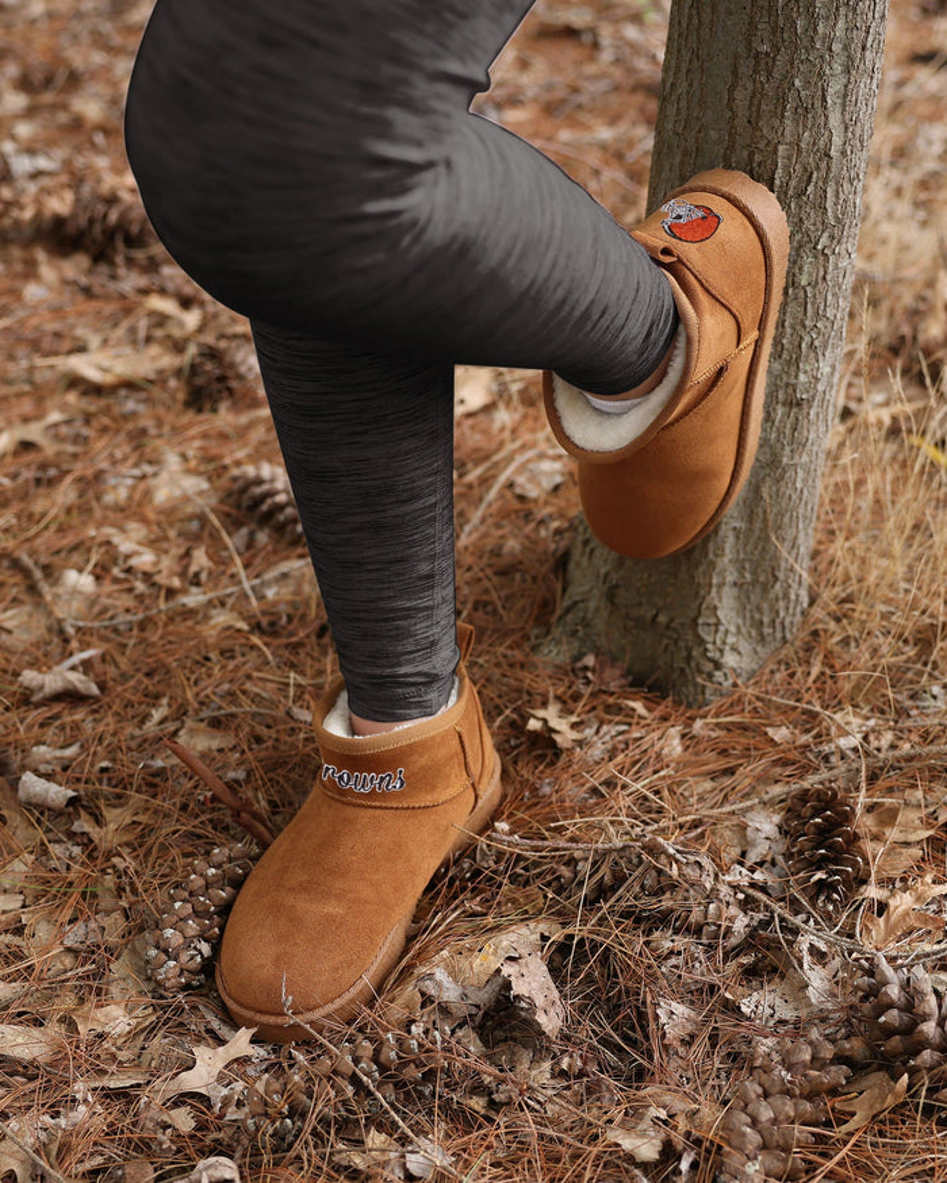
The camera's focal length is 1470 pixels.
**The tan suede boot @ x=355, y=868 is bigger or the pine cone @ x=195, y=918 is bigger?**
The tan suede boot wins.

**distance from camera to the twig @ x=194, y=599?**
About 42.2 in from the camera.

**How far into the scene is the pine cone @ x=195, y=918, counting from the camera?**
I'd estimate 32.2 in.

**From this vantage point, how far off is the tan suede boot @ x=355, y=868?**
Around 32.0 in.

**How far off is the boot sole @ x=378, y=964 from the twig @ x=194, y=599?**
About 14.5 in apart.

